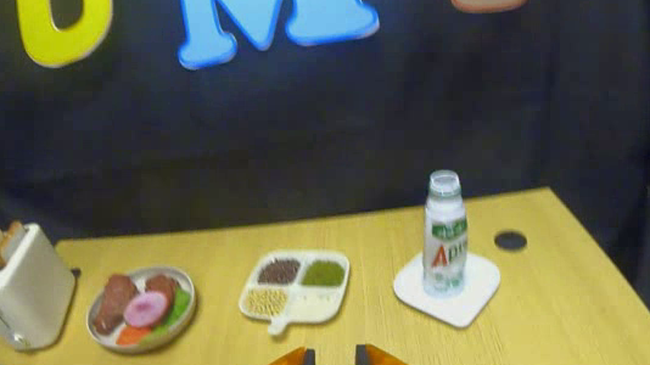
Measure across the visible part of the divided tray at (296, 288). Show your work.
Real size ≈ 15.2 cm
Edge pixels: (242, 293), (345, 293)
Apparent size = 345 − 242 = 103 px
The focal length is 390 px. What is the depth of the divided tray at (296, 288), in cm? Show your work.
Distance = focal length × real size ÷ apparent size = 390 × 15.2 ÷ 103 = 57.6 cm
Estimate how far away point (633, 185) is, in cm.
70.1
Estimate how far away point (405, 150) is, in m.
0.687
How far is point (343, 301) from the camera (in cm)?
54.1
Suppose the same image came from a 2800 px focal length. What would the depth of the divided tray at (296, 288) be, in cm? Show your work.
Distance = focal length × real size ÷ apparent size = 2800 × 15.2 ÷ 103 = 413.2 cm
